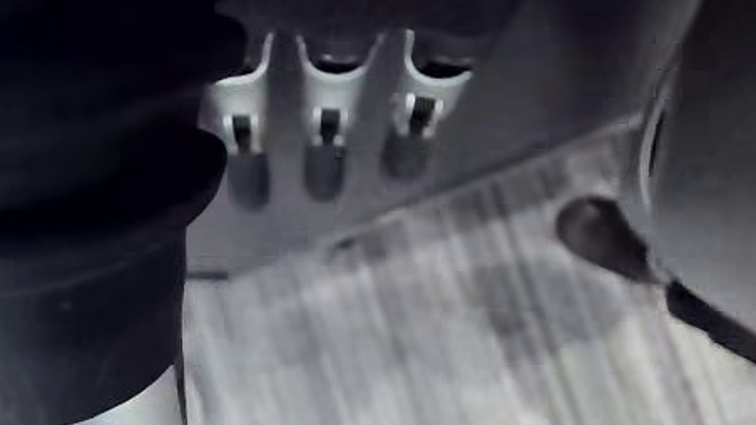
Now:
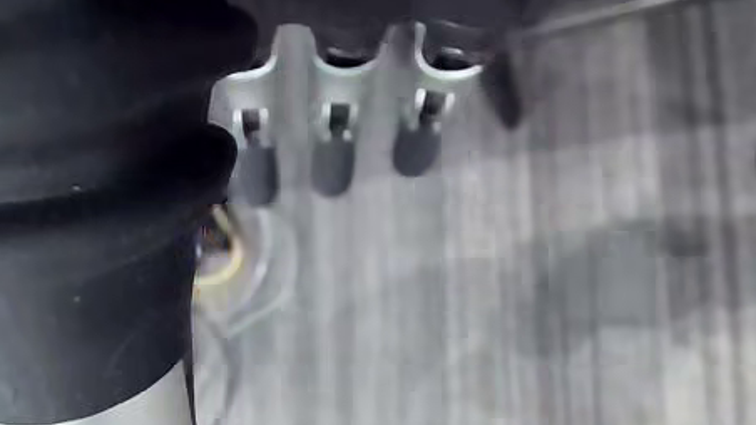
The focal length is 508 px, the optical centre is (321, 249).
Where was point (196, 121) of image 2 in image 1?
on the gripper
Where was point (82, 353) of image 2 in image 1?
on the gripper
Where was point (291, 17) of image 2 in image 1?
on the gripper
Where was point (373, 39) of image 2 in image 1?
on the gripper
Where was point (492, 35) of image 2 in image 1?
on the gripper
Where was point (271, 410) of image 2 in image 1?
out of view
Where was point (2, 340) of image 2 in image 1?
on the gripper
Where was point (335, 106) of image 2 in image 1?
on the gripper
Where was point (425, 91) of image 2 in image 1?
on the gripper
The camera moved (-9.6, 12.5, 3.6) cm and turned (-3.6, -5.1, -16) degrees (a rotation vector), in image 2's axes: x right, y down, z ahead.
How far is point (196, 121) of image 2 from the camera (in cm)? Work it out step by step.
Same point in image 1: it moves with the camera, so can't triangulate
Depth by eye ≈ 6.3 cm
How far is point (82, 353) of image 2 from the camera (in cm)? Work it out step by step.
Same point in image 1: it moves with the camera, so can't triangulate
Depth by eye ≈ 6.2 cm
